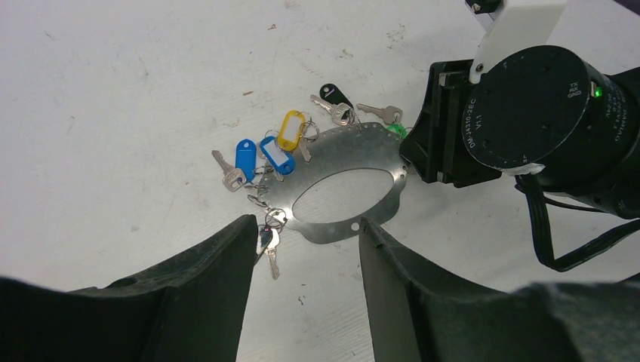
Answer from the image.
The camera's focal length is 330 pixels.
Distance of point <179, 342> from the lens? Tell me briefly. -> Maybe 69mm.
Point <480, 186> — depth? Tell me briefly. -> Depth: 356mm.
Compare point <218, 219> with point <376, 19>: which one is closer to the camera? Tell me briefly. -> Going with point <218, 219>.
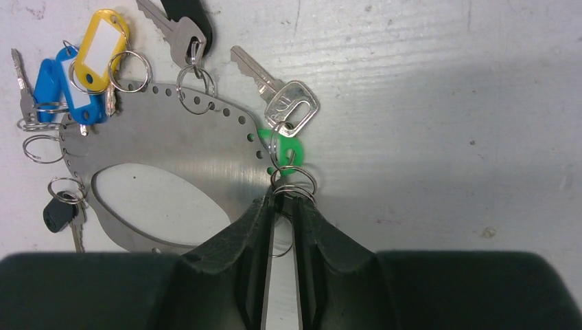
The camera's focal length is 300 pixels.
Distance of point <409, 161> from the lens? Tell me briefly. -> Maybe 129mm.
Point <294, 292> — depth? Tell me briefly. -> Depth: 168mm.
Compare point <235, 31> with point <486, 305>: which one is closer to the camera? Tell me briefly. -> Going with point <486, 305>.
